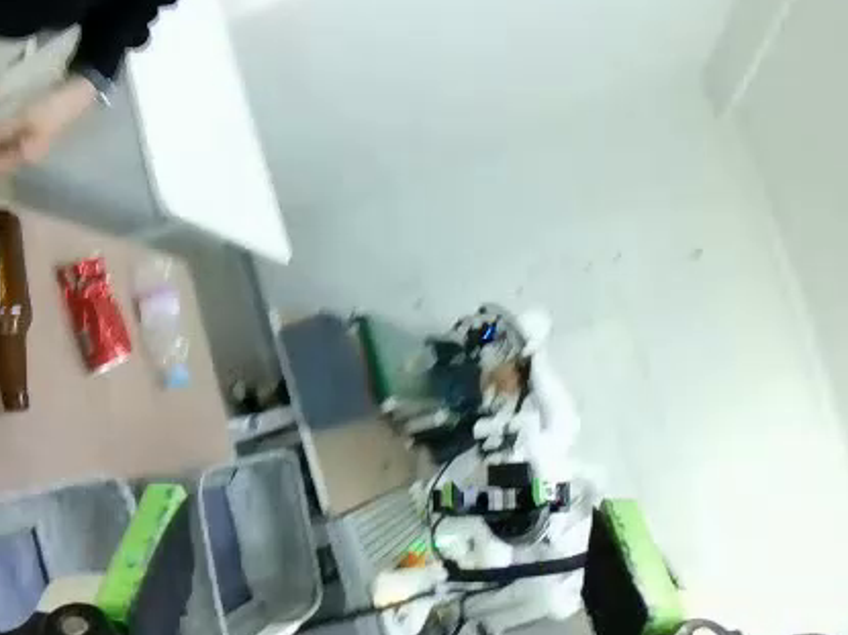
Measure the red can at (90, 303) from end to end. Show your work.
Actual span ≈ 12.3 cm
Endpoints: (76, 262), (113, 366)
Apparent span = √((113 − 76)² + (366 − 262)²) = 110 px
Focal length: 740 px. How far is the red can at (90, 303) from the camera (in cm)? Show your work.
Depth = focal length × actual span ÷ apparent span = 740 × 12.3 ÷ 110 = 82.7 cm
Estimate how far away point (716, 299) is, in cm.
339.6
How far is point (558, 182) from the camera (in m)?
3.627
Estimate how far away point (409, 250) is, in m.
3.825
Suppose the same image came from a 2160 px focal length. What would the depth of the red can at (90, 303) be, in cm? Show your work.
Depth = focal length × actual span ÷ apparent span = 2160 × 12.3 ÷ 110 = 241.5 cm
